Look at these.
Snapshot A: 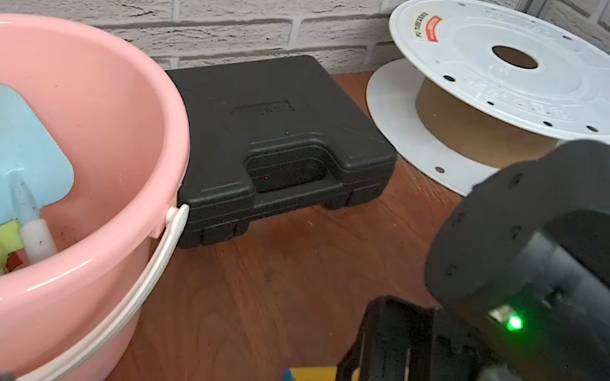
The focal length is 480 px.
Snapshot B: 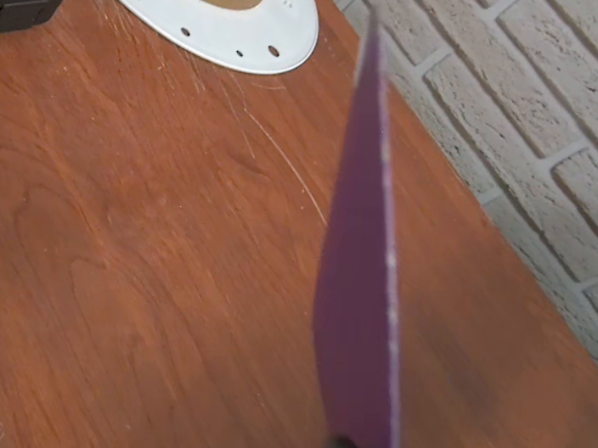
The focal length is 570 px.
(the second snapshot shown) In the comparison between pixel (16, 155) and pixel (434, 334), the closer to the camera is pixel (16, 155).
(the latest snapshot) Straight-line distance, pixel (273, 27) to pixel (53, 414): 36.4 cm.
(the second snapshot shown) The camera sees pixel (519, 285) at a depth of 60.3 cm.
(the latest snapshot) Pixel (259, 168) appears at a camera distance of 41.8 cm.
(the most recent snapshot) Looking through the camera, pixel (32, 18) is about 31.1 cm away.
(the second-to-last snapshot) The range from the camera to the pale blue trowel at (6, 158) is 30.3 cm.
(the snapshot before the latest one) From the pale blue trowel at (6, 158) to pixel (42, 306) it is 16.8 cm.
